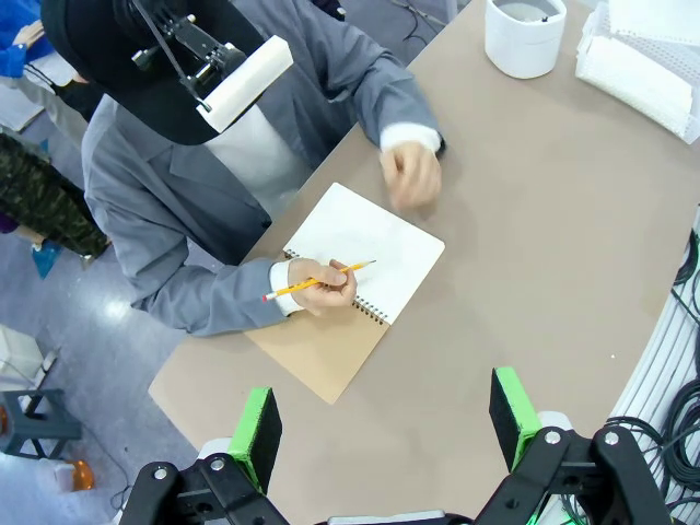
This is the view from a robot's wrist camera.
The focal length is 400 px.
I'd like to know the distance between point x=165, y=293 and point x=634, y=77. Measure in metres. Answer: About 0.948 meters.
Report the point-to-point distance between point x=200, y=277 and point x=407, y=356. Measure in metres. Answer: About 0.329 meters.
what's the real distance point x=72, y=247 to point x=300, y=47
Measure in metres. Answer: About 1.767 meters.
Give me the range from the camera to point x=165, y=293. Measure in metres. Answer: About 0.570 meters.
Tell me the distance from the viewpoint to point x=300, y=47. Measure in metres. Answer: About 0.548 meters.
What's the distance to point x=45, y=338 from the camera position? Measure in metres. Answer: About 1.786 meters.
